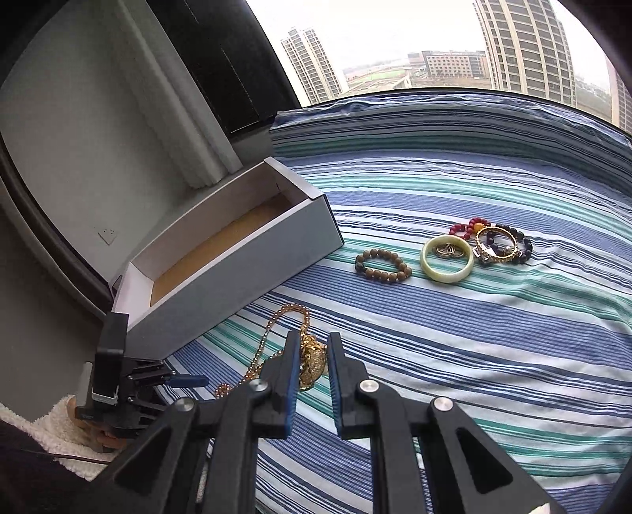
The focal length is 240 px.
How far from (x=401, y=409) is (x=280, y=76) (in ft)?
3.17

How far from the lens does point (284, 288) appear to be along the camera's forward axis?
15.02 inches

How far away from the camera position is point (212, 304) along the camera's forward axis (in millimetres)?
356

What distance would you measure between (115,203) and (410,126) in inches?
46.68

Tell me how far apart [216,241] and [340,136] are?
1.478 feet

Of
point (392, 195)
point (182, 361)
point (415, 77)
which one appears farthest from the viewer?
point (415, 77)

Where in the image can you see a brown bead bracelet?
[381,265]

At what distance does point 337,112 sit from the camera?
600 mm

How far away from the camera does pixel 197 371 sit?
1.082 feet

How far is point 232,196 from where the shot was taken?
56.0 cm

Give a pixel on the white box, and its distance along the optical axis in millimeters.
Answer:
[237,269], 341 millimeters

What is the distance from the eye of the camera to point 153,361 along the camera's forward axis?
0.25 meters

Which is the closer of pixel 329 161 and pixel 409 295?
pixel 409 295

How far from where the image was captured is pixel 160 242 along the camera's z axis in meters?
0.54

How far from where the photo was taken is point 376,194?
0.46 m

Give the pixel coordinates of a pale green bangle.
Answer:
[446, 259]

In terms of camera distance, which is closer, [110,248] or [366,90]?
[366,90]

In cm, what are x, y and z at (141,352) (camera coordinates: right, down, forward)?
(-31.5, 14.6, 34.3)

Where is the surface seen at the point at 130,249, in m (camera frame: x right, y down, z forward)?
(-0.876, -0.107, 0.920)

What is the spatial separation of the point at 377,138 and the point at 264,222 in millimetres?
376
